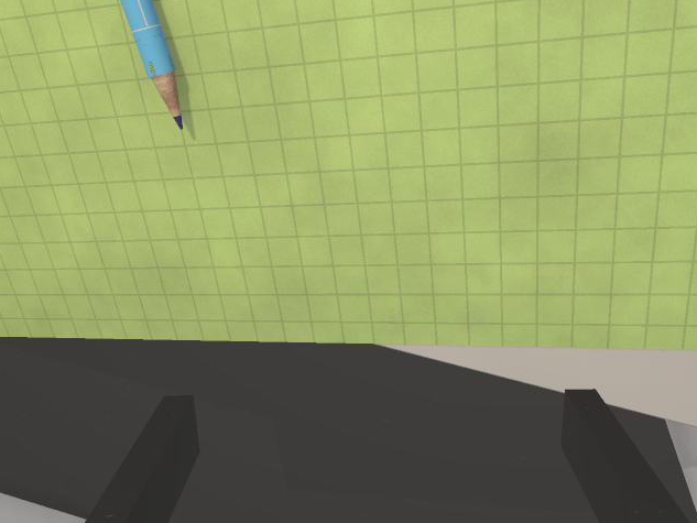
Is the separation between pixel (368, 292) and the camera under 29 in? Answer yes or no.

Yes

Give an estimate of the distance between pixel (104, 50) and pixel (318, 45). Tell me briefly.

The estimated distance from pixel (318, 45) to pixel (104, 50) is 4.2 in.

How far back from the lens is pixel (513, 108)? Tell me briefly.

Along the camera's viewing axis, pixel (513, 108) is 10.8 in out.

How much distance separates the camera from pixel (133, 121)? Tell me briefly.

The camera sees pixel (133, 121) at a depth of 12.4 in.

Is pixel (318, 45) in excess of 5 in from the lens? Answer yes or no.

Yes

Would you say pixel (616, 262) or pixel (524, 444) is farther from the camera? Tell me briefly.

Between pixel (616, 262) and pixel (524, 444), the one lying at greater depth is pixel (524, 444).

From the camera, how far is pixel (104, 50)? Tell me briefly.

Relative to the camera, pixel (104, 50) sits at a depth of 11.9 in.

